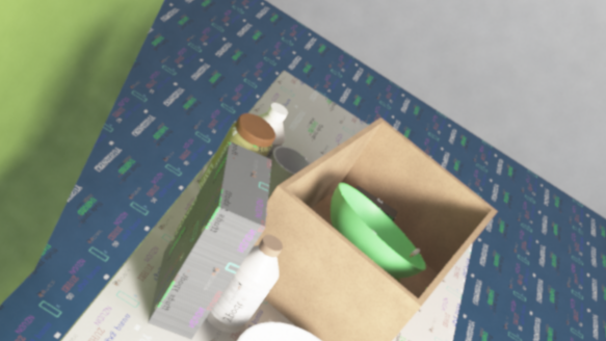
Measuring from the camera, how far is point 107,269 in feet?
8.26

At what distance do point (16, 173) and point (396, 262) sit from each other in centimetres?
76.8

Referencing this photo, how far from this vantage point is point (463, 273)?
1.66m

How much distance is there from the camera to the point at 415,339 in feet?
4.73

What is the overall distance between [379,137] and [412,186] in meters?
0.10

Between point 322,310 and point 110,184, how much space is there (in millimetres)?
1636

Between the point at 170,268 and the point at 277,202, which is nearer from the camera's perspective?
the point at 170,268

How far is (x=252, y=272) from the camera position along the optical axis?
118.8 centimetres

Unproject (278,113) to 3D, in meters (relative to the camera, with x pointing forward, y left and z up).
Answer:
(1.448, 0.040, 0.091)

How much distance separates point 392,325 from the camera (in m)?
1.25

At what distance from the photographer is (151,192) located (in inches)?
112.71

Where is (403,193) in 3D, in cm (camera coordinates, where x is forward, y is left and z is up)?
(159.6, -18.0, -4.2)

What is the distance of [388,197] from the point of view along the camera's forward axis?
63.47 inches

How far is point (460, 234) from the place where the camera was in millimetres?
1568

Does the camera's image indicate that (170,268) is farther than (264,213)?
Yes

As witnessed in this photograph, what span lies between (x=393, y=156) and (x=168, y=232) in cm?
44.8

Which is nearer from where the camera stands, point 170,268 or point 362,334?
point 170,268
